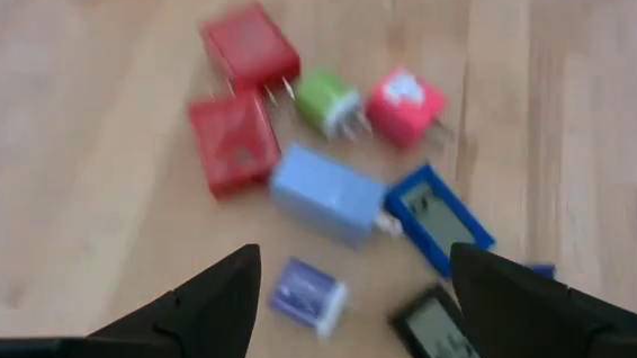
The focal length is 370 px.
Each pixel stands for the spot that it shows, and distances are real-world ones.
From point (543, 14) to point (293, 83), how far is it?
8.36 inches

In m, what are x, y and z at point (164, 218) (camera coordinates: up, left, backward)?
(-0.024, 0.093, -0.220)

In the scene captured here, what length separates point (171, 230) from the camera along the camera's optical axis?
0.716 ft

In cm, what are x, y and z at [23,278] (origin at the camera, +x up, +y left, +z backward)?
(-5.7, 16.8, -20.4)

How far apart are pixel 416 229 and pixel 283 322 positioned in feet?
0.30

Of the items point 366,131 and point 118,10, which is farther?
point 118,10

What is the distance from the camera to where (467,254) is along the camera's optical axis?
0.10 m

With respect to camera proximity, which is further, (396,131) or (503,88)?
(503,88)

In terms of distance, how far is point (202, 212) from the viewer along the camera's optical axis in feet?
0.73

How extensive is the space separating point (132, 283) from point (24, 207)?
0.276 ft

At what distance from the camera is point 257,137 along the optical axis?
20.8 centimetres

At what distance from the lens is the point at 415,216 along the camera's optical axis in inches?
8.18

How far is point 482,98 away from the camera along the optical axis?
0.857ft

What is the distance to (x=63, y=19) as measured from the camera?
270 millimetres

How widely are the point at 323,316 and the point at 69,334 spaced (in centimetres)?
14.2

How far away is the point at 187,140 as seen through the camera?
240 millimetres

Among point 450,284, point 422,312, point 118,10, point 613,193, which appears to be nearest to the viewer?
point 422,312

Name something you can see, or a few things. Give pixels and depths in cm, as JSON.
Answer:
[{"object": "black-framed rectangle", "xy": [442, 345], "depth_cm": 18.2}, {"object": "blue-framed rectangle", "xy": [438, 215], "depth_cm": 21.3}, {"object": "light blue block", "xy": [326, 194], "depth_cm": 17.7}]
